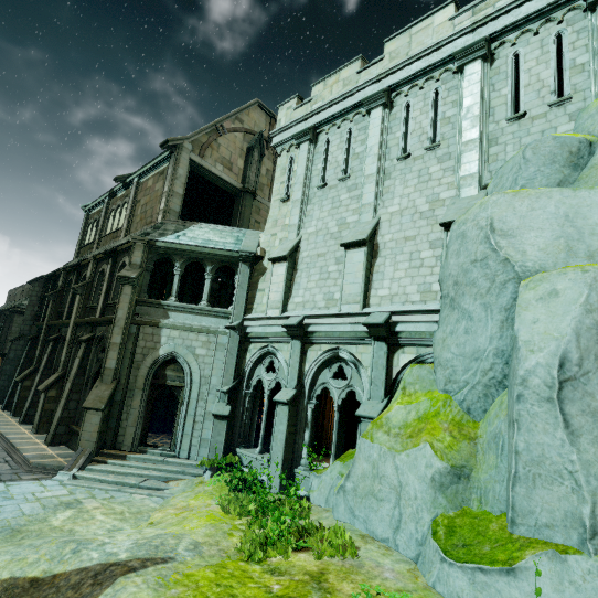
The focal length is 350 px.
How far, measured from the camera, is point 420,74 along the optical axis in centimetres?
1255

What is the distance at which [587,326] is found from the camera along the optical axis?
5287 mm

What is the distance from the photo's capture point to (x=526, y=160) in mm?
8473

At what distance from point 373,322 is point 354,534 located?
514 centimetres

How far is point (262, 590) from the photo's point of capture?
202 inches

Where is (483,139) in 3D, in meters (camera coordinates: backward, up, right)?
(-10.46, 4.50, 5.23)

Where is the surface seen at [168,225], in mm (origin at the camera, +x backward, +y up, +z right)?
(-16352, 3379, -6101)

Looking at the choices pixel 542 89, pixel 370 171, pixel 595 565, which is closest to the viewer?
pixel 595 565

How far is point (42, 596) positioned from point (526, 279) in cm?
929

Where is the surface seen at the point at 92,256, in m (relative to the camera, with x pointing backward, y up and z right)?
(-18.22, 2.20, -10.87)

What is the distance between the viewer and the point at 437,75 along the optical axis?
12191 millimetres

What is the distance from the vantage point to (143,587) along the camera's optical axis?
498 centimetres

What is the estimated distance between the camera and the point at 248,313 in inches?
579

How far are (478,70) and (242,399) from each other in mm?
13481

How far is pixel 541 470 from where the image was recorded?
17.3 feet

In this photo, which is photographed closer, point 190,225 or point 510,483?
point 510,483

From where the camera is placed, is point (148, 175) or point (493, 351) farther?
point (148, 175)

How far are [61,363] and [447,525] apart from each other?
18069mm

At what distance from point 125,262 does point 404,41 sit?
14.2 meters

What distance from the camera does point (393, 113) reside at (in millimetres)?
13041

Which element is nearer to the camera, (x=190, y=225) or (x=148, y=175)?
(x=190, y=225)

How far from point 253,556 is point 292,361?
6.50 metres

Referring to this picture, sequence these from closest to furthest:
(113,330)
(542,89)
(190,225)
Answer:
1. (542,89)
2. (113,330)
3. (190,225)
